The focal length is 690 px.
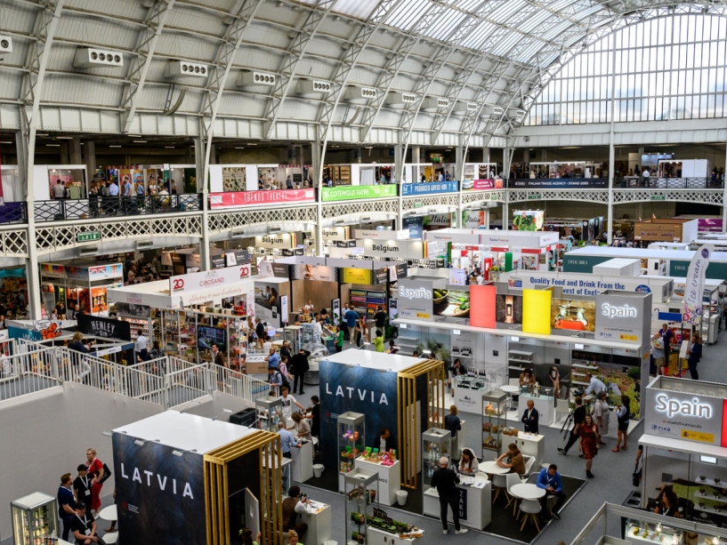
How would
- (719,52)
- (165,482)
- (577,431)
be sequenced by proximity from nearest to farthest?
(165,482), (577,431), (719,52)

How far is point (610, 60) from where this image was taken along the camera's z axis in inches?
1707

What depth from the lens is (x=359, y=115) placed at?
33.2m

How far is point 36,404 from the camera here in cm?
1113

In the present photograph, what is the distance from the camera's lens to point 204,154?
25.8m

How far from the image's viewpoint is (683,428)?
33.3ft

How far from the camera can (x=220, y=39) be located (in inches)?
930

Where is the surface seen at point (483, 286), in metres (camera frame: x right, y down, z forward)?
(2.96, 0.35, 16.93)

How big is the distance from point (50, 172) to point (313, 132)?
12.8 m

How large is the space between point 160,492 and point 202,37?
706 inches

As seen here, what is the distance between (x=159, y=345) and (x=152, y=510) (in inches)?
416

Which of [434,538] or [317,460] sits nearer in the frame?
[434,538]

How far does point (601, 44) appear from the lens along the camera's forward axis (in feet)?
143

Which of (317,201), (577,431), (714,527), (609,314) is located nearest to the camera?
(714,527)

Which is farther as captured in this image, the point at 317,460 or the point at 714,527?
the point at 317,460

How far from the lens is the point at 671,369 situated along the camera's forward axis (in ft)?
61.7

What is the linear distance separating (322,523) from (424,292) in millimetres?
8911

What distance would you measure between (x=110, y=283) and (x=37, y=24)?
332 inches

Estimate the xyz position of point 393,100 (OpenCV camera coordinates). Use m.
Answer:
(1.50, -8.57, 34.18)

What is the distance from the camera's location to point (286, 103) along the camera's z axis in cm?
2866

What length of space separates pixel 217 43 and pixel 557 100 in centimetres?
2843

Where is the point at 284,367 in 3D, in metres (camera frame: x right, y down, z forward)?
(-1.99, 2.39, 17.33)

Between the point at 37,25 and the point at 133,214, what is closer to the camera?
the point at 37,25
